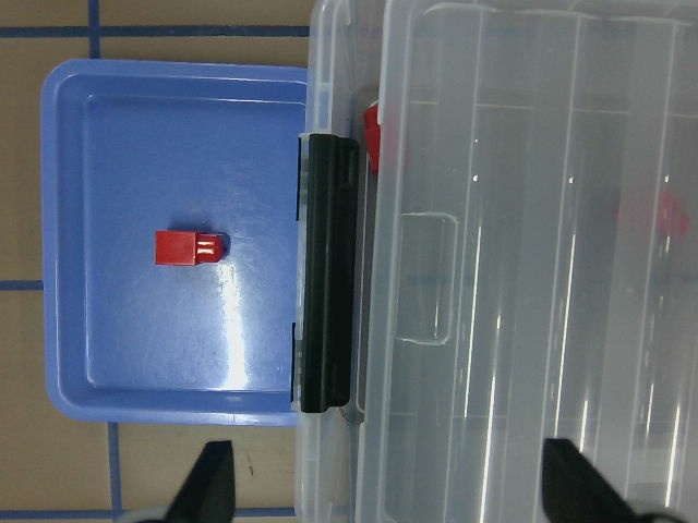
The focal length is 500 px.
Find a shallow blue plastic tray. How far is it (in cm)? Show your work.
Location: (154, 146)
Edges: (163, 421), (174, 63)
Apparent size = √((174 - 163)² + (421 - 63)²) = 358 px
Actual size ≈ 33.1 cm
Distance = focal length × actual size / apparent size = 500 × 33.1 / 358 = 46.2 cm
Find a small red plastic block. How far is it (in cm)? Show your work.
Location: (178, 247)
Edges: (156, 248), (223, 248)
Apparent size = 223 - 156 = 67 px
Actual size ≈ 5.8 cm
Distance = focal length × actual size / apparent size = 500 × 5.8 / 67 = 43.3 cm
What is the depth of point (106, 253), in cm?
48.6
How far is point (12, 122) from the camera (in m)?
0.475
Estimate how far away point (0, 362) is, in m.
0.494
